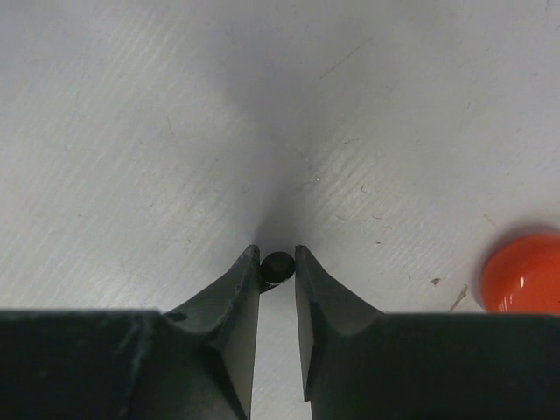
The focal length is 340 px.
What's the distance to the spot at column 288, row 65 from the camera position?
Maybe 12.8 centimeters.
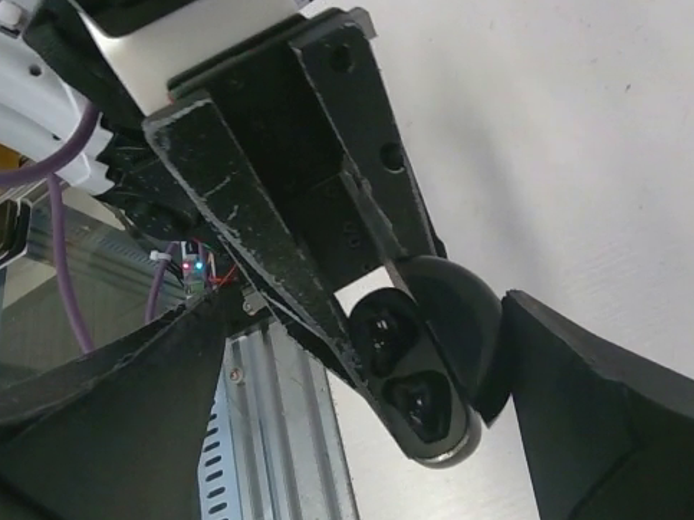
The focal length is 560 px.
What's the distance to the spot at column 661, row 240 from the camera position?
Maybe 31.8 centimeters.
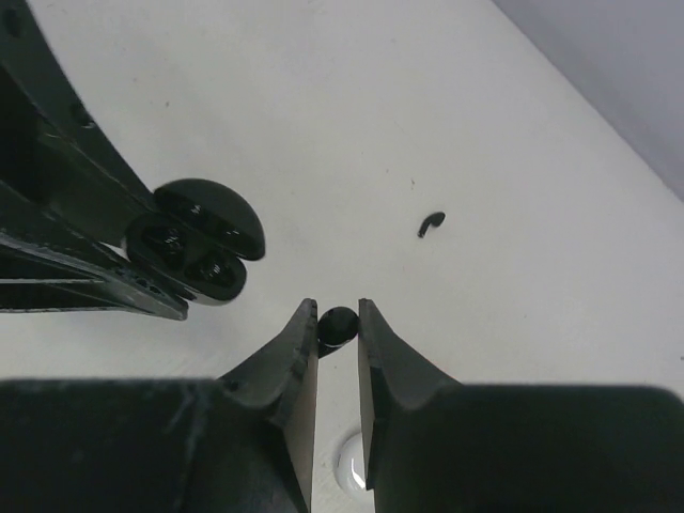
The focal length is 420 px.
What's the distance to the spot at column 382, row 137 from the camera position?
Maybe 41.8 centimeters.
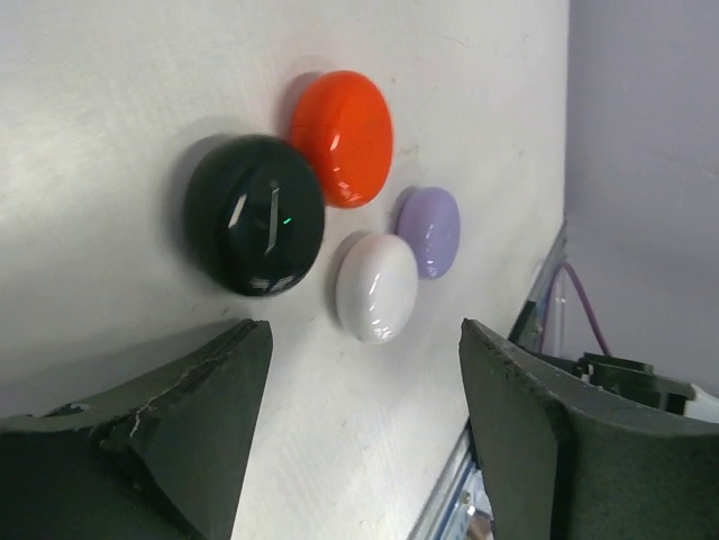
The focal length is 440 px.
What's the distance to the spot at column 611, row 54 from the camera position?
Maybe 52.1 centimeters.
